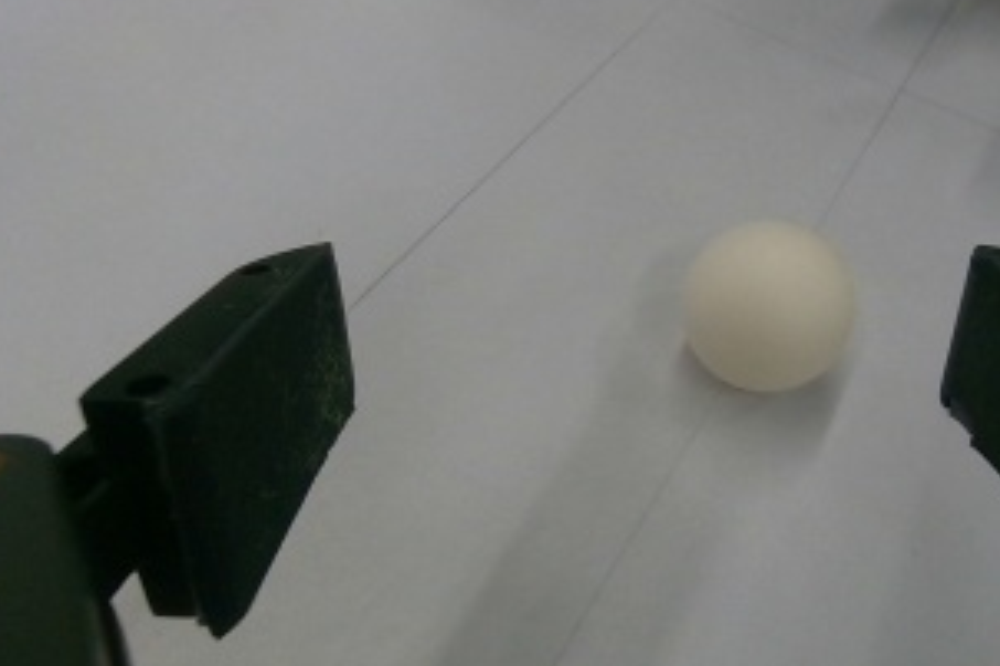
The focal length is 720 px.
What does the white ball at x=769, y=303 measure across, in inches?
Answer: 1.5
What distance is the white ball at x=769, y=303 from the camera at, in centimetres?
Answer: 15.5
